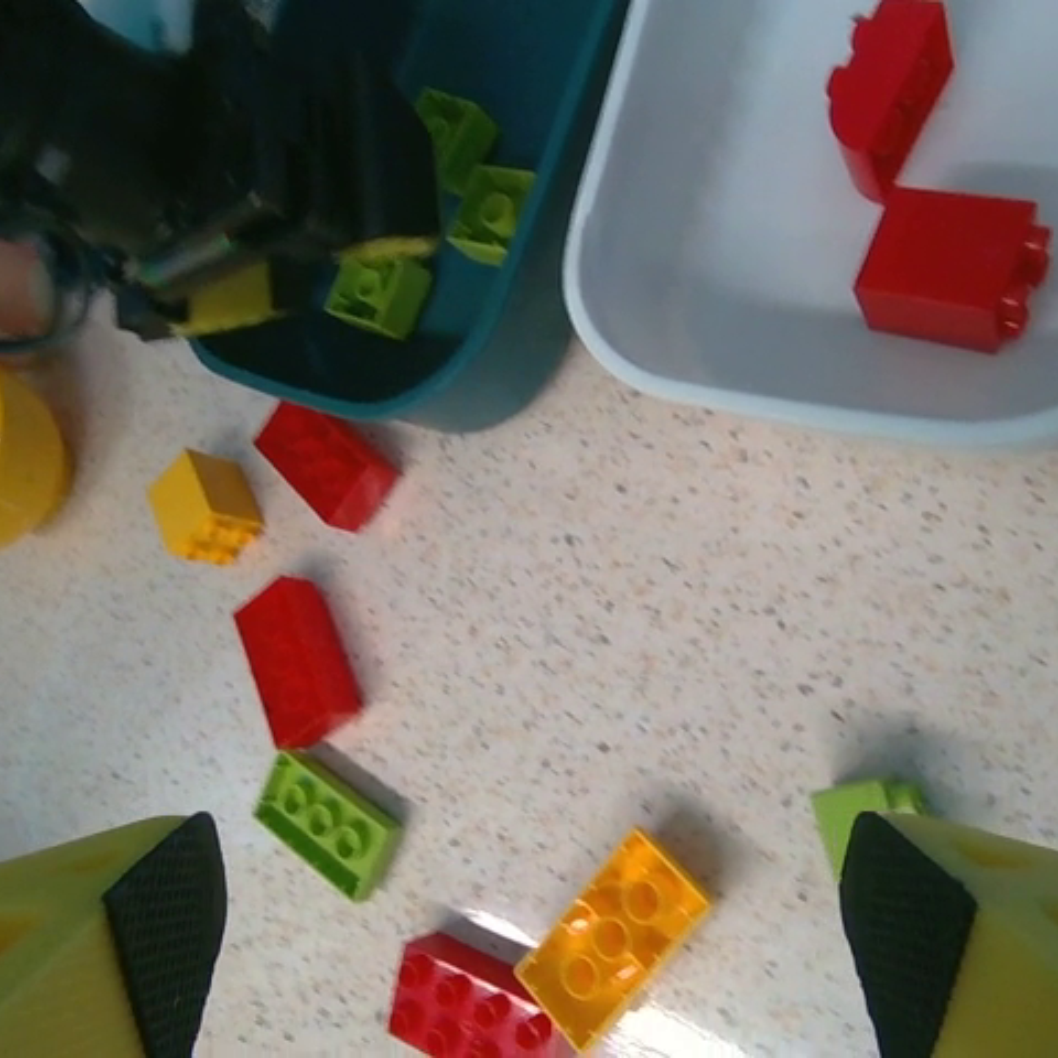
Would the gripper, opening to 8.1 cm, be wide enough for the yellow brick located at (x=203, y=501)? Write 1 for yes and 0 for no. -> 1
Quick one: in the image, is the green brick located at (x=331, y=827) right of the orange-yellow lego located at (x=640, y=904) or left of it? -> left
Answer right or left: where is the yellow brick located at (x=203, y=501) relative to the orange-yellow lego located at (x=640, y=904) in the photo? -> left
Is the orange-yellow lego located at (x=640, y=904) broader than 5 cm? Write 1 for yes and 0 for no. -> 0
